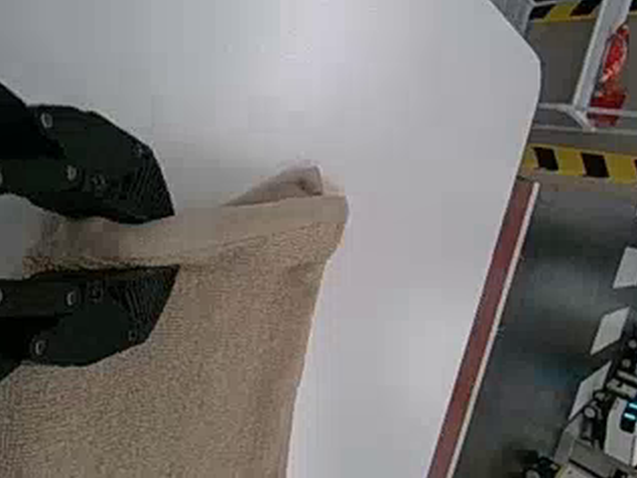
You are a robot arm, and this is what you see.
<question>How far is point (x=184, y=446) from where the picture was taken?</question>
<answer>The camera is 25 cm from point (x=184, y=446).</answer>
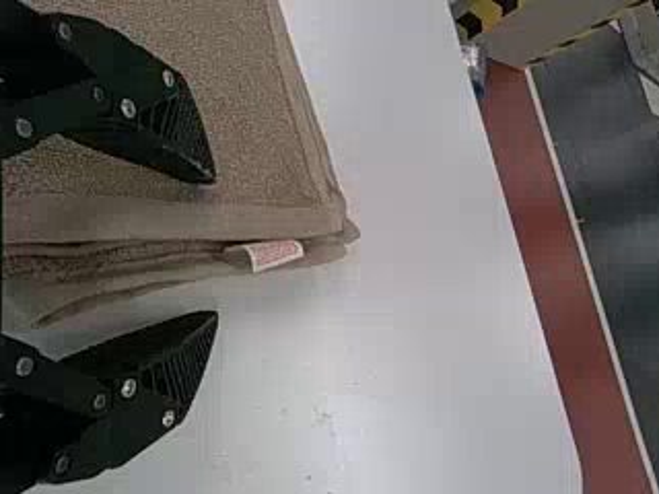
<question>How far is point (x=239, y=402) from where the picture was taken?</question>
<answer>The camera is 22 cm from point (x=239, y=402).</answer>
